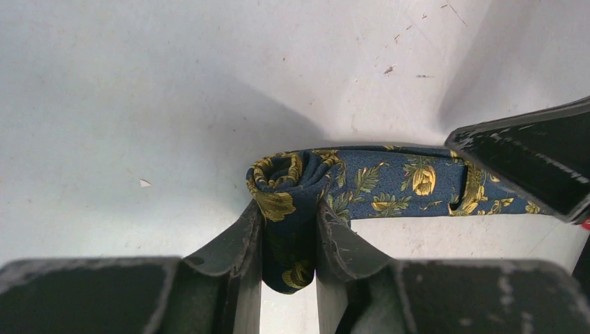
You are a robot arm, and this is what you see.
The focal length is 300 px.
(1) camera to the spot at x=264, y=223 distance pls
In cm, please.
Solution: 11.4 cm
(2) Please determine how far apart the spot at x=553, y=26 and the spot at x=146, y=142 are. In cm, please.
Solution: 34.4 cm
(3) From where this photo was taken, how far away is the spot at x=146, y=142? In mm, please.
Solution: 137 mm
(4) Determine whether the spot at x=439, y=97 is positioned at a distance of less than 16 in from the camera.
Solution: yes
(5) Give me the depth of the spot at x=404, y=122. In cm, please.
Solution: 20.8 cm
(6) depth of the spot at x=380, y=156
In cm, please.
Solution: 19.0 cm
